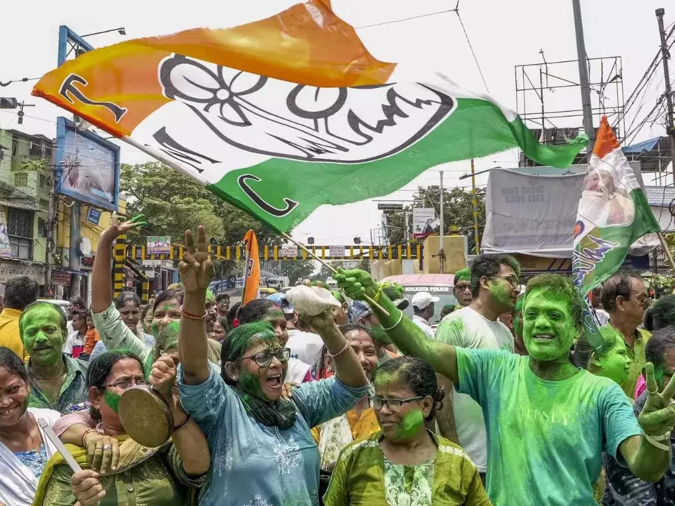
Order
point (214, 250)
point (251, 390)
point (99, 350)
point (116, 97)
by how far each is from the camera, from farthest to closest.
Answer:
1. point (214, 250)
2. point (99, 350)
3. point (116, 97)
4. point (251, 390)

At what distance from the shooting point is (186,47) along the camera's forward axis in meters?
4.11

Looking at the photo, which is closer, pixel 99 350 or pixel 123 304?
pixel 99 350

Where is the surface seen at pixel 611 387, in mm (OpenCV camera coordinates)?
(1001, 493, 2880)

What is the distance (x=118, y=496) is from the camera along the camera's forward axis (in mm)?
2866

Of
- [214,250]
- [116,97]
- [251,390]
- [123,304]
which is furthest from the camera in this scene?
[214,250]

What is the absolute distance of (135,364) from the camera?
3.17 meters

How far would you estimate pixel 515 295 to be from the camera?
4383 millimetres

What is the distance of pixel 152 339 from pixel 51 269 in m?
29.4

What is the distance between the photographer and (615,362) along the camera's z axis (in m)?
4.34

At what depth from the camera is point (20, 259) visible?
32520 millimetres

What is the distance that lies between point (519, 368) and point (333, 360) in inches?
29.2

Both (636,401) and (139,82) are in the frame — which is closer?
(636,401)

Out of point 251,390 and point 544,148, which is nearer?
point 251,390

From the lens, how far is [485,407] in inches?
123

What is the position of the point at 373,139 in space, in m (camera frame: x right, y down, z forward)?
(0.19, -0.59, 4.08)

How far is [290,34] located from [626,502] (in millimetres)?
2820

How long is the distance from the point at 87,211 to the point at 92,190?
91.9 inches

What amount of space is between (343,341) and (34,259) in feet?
109

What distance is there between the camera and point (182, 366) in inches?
105

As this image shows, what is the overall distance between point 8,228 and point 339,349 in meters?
31.7

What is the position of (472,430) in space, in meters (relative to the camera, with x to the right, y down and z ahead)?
(0.70, 0.92, 4.05)

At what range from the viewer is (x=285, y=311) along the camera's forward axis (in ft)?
24.4
